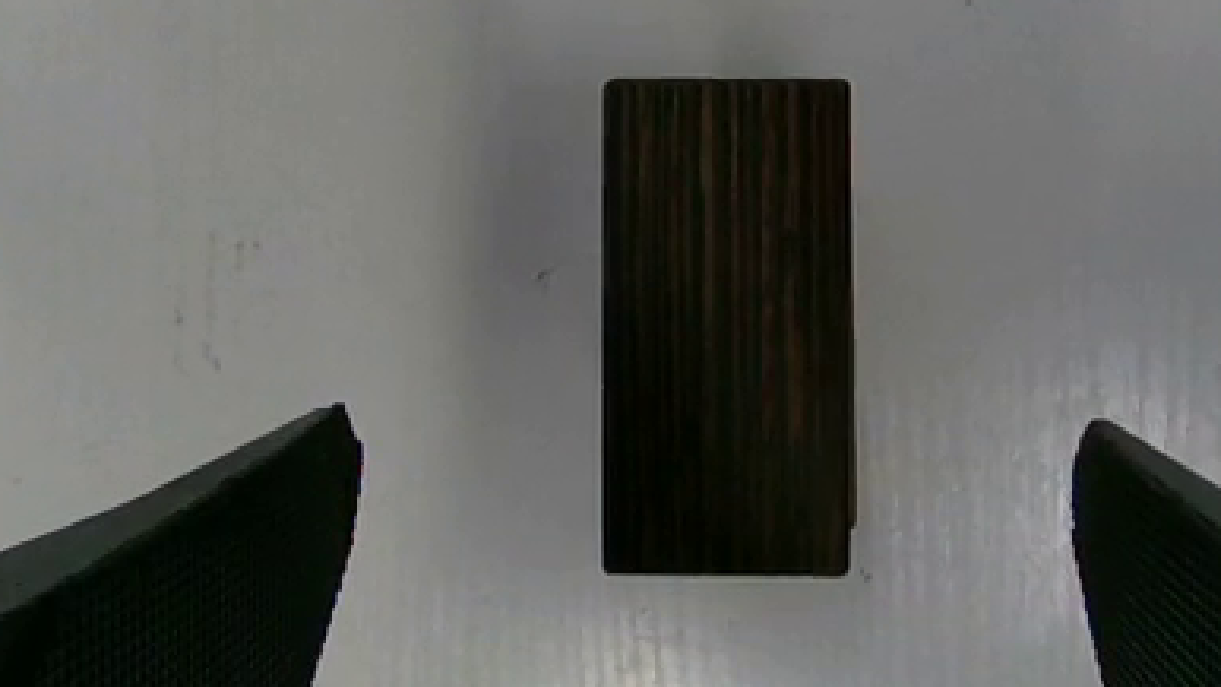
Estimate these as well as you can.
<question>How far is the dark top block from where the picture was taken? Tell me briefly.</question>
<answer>Somewhere near 0.147 m.</answer>
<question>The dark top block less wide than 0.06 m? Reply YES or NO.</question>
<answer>YES.</answer>
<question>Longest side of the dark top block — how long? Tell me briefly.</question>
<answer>It's about 0.059 m long.</answer>
